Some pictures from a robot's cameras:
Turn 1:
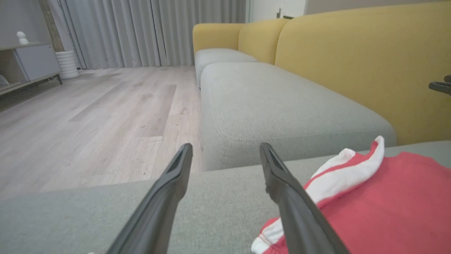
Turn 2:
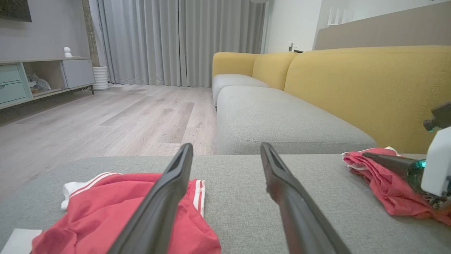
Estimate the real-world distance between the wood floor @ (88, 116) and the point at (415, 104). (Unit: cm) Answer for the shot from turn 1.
~180.3 cm
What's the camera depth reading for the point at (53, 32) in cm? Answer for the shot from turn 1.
~204.4 cm
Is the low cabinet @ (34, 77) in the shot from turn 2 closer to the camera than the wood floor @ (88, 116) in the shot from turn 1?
nope
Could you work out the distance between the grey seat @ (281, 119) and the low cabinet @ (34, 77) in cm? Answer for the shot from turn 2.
~249.5 cm
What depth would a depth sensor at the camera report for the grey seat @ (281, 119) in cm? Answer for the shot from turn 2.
~65.7 cm
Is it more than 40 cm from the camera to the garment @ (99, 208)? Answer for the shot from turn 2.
nope
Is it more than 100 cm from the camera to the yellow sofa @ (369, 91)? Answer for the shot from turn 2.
nope
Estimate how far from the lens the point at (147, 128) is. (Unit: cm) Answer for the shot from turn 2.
~140.6 cm
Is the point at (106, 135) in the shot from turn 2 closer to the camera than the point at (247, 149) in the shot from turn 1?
nope
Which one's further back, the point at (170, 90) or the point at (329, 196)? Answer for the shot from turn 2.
the point at (170, 90)
